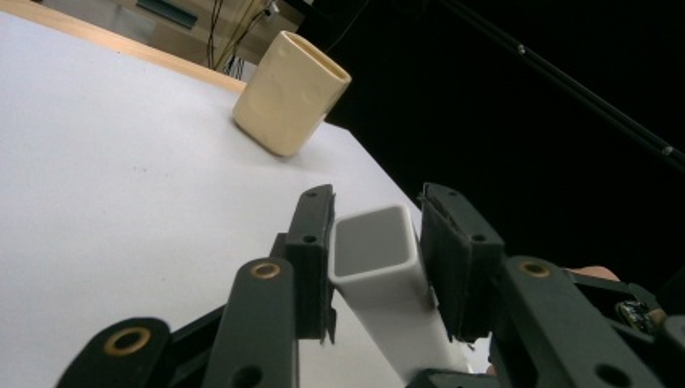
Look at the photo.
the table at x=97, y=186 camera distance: 20.8 centimetres
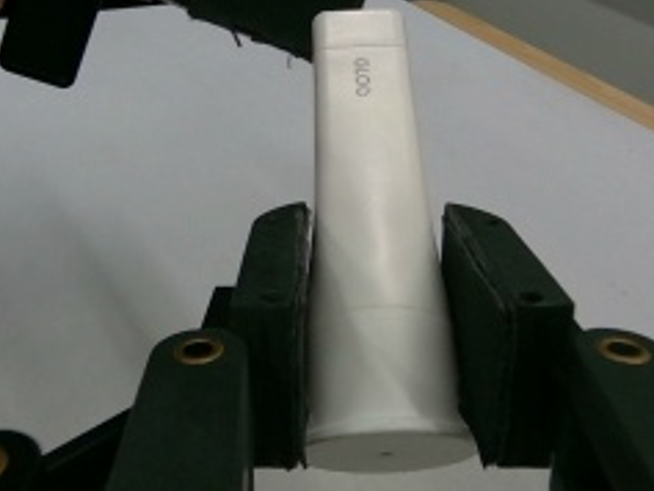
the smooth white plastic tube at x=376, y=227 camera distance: 8.4 centimetres
